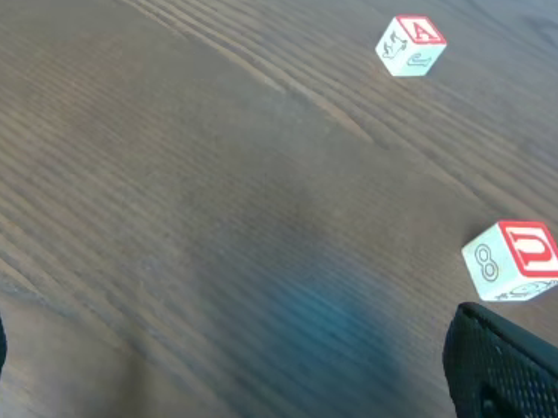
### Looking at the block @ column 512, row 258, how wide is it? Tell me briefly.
The block @ column 512, row 258 measures 4.3 cm across.

